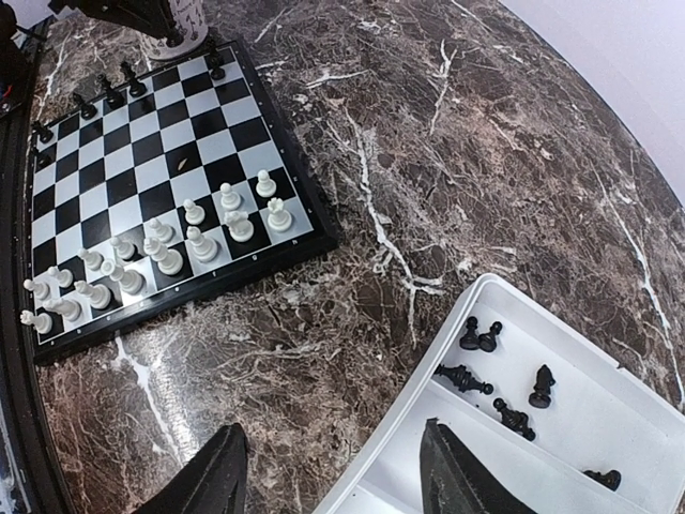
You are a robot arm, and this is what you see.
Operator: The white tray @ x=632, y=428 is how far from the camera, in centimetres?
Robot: Estimated at 21.9 cm.
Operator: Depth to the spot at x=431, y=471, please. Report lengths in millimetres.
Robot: Close to 87 mm.
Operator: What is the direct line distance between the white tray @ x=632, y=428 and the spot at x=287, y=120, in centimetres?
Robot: I'd say 42.6 cm.
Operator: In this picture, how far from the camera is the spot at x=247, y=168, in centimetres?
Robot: Roughly 29.3 cm from the viewpoint.
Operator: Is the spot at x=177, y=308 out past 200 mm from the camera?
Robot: yes
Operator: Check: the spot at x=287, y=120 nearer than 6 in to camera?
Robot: no
